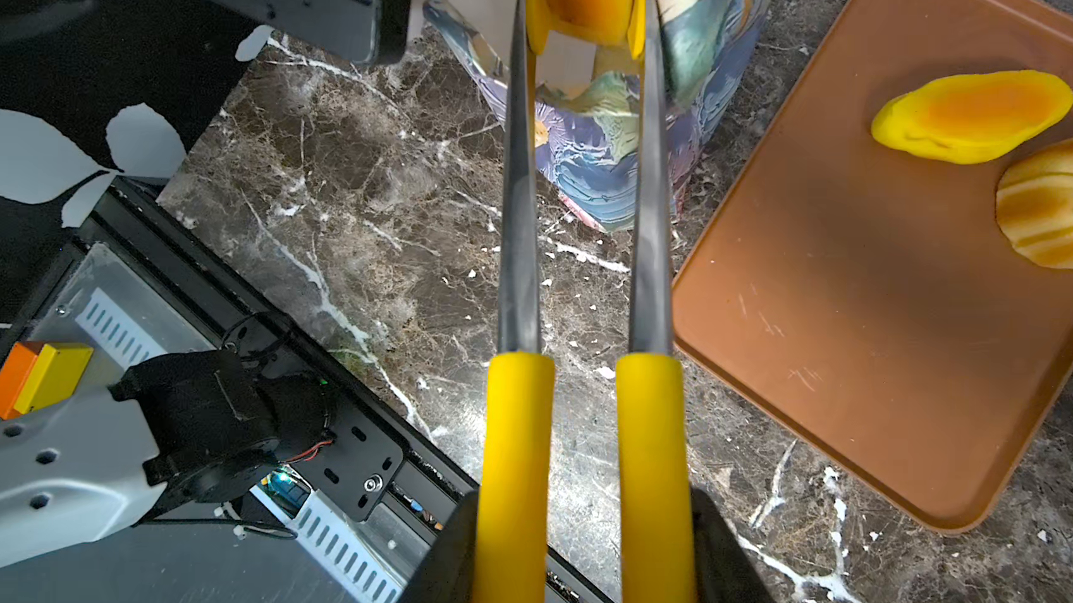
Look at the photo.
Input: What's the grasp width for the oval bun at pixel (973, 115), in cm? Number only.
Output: 6.2
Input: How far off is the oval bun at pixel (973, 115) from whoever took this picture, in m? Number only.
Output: 0.309
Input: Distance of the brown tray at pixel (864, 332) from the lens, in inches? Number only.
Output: 13.2
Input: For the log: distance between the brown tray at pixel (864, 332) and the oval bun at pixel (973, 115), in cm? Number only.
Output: 16.6
